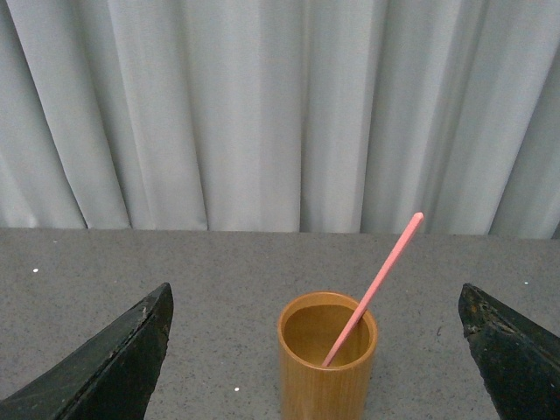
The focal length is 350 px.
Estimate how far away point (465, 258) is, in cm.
57.1
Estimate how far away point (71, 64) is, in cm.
49.2
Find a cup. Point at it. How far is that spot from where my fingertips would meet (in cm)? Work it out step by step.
Where the fingertips would meet: pixel (307, 292), depth ≈ 10.0 cm
Cup: pixel (316, 393), depth ≈ 27.2 cm
Ahead = object depth - fingertip depth = 27.2 - 10.0 = 17.2 cm
Right of the fingertips ≈ 2.0 cm
Down from the fingertips ≈ 11.9 cm
Total distance = √(ahead² + right² + down²) = √(17.2² + 2.0² + 11.9²) = 21.0 cm
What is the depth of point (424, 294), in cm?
50.0
